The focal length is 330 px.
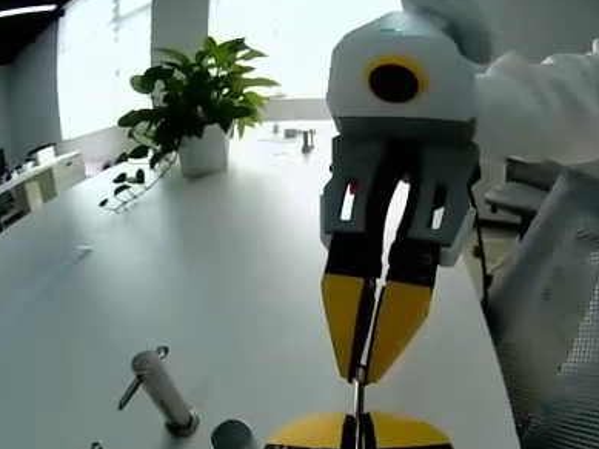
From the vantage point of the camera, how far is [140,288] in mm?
355

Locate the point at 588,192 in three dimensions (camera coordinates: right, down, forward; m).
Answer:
(0.237, -0.038, 0.193)

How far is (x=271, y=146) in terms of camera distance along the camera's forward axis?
1.128 metres

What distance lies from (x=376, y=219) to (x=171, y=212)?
1.665 ft

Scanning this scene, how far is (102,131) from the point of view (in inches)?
120.06

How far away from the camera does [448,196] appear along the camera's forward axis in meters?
0.143

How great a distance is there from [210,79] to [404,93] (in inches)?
29.22

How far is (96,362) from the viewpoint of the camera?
244mm

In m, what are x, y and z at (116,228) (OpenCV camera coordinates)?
(-0.347, -0.005, 0.545)

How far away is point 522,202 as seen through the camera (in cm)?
132.5

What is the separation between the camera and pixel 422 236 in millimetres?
142

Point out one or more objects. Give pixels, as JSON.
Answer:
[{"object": "cotter pin", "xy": [361, 394]}]

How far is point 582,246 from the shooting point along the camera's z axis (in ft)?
0.631

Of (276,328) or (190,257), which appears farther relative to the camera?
(190,257)

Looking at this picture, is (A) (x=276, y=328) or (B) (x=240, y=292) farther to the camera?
(B) (x=240, y=292)

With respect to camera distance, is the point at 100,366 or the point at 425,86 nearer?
the point at 425,86

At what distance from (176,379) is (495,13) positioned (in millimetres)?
2632

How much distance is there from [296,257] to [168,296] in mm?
159
